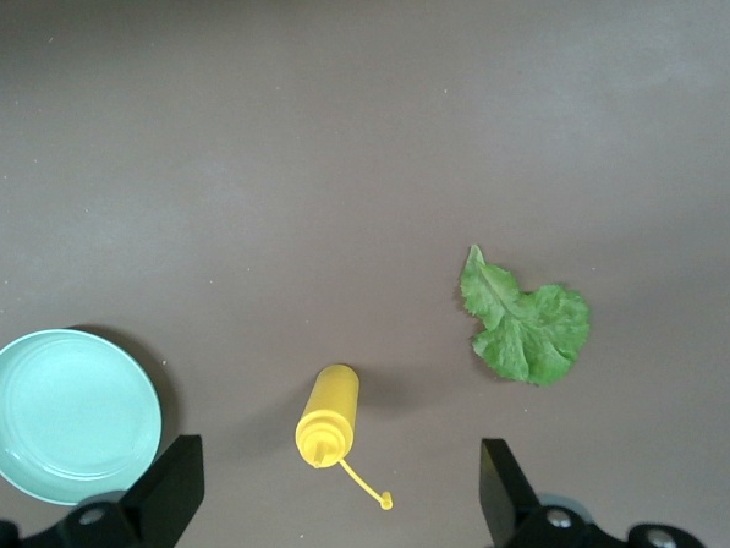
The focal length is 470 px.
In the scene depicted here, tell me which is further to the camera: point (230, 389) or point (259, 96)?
point (230, 389)

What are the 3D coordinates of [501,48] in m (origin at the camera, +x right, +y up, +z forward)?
(0.140, 0.230, 0.478)

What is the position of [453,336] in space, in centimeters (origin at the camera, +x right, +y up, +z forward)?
(9.6, -6.9, 51.6)

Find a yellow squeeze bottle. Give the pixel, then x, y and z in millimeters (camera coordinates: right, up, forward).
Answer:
[329,417], at (-29, -118, 389)

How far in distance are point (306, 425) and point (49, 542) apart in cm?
29.2

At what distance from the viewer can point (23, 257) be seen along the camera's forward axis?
0.516m

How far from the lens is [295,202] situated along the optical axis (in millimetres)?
502

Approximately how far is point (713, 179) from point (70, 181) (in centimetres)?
68.1

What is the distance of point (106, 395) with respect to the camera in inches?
20.70

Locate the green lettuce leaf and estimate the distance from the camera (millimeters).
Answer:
[526, 329], 506 millimeters

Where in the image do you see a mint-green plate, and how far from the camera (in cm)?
(69, 410), 52.9 cm

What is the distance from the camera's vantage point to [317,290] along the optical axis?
513mm

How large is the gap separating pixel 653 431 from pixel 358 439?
33.5 cm

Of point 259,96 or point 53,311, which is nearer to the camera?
point 259,96

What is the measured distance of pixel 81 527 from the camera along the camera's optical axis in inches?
4.00

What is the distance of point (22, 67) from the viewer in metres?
0.493

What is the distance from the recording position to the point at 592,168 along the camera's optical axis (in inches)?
19.29

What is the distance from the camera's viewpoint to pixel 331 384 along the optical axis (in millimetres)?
456

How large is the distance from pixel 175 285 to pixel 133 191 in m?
0.108
